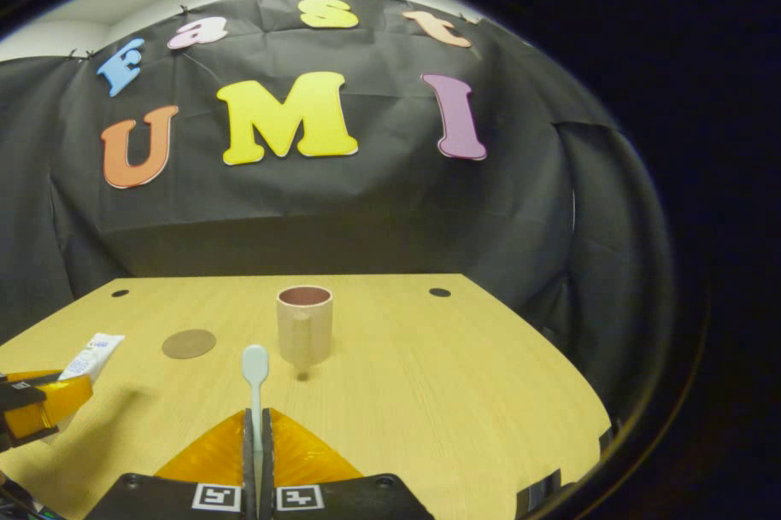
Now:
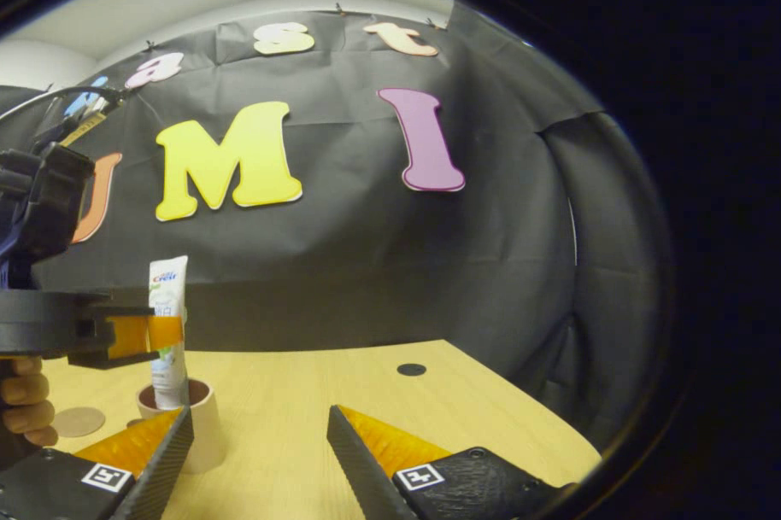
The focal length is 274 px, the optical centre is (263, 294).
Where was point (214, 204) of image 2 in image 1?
[280, 152]
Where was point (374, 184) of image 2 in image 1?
[415, 148]
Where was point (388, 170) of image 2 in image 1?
[426, 138]
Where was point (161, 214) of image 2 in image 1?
[228, 159]
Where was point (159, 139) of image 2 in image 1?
[220, 95]
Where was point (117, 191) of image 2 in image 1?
[178, 139]
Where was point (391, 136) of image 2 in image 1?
[430, 111]
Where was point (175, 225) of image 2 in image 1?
[243, 168]
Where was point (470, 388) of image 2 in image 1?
[483, 309]
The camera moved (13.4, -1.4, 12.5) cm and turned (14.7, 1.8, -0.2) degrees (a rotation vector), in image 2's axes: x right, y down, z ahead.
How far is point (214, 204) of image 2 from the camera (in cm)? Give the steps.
Same point in image 1: (280, 152)
Lens distortion: too large to triangulate
Depth ≈ 56.4 cm
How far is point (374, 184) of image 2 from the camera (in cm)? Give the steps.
Same point in image 1: (415, 148)
Lens distortion: too large to triangulate
Depth ≈ 46.8 cm
